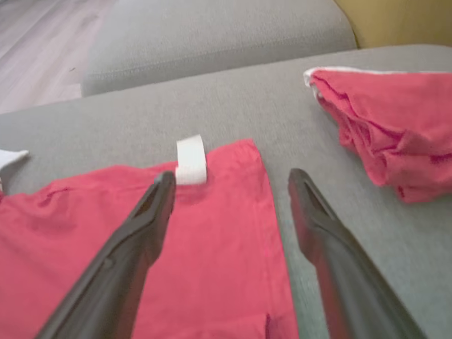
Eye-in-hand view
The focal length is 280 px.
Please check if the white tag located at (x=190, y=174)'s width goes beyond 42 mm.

No.

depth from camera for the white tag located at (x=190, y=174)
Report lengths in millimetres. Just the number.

231

